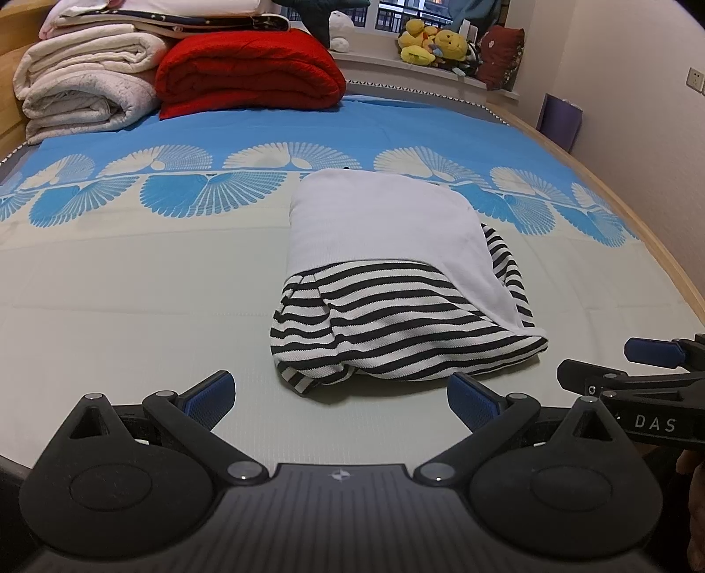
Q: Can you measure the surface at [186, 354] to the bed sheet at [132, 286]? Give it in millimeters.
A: around 135 millimeters
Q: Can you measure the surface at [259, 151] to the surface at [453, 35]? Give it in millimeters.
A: around 1203 millimeters
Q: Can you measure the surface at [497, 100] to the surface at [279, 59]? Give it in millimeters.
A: around 1097 millimeters
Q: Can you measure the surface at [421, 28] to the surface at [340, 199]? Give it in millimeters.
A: around 1413 millimeters
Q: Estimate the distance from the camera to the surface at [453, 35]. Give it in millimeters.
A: around 1093 millimeters
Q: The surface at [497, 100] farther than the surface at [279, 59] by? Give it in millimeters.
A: around 543 millimeters
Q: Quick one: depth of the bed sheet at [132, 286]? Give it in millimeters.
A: around 352 millimeters
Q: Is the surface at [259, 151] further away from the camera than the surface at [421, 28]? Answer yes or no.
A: no
